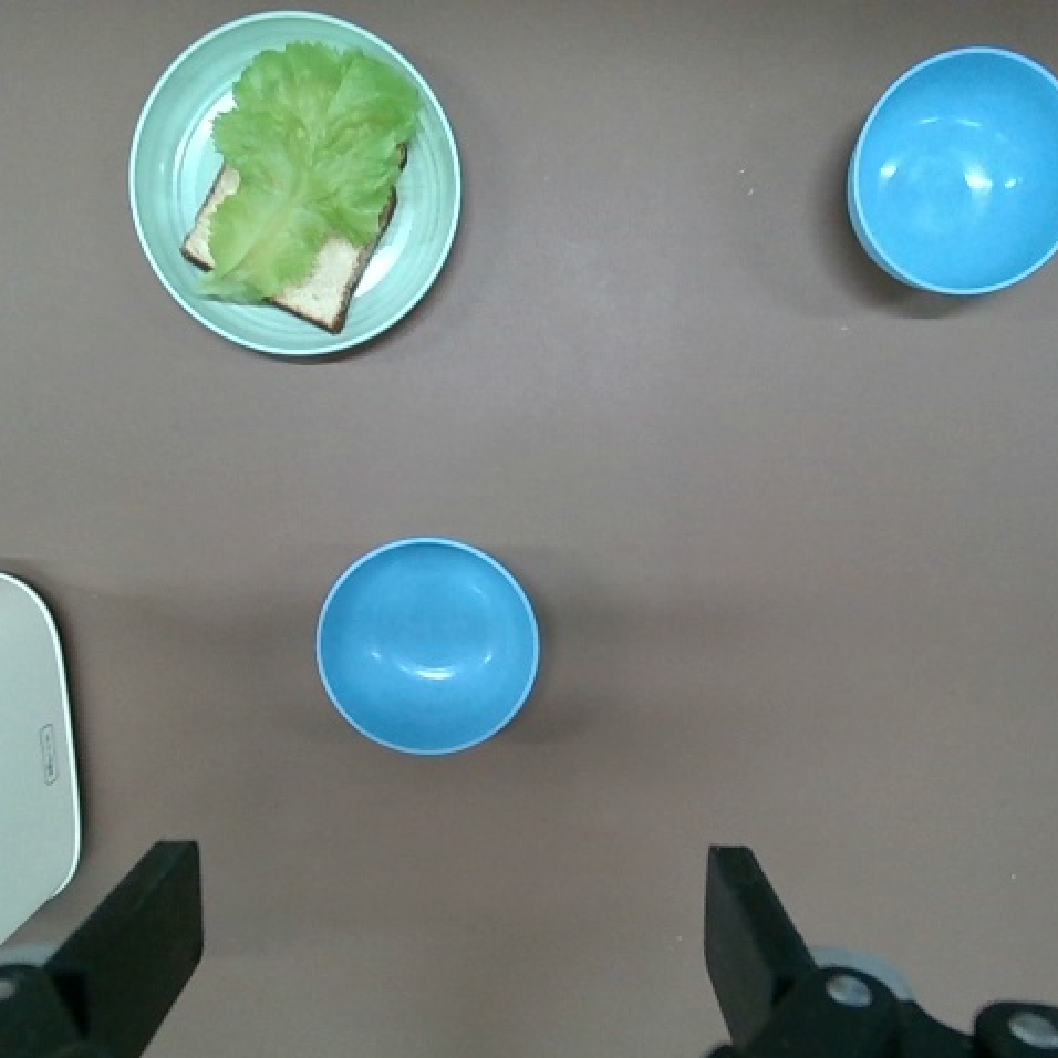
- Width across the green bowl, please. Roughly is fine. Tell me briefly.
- That'd be about 20 cm.
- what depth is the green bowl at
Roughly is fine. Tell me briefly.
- The green bowl sits about 52 cm away.
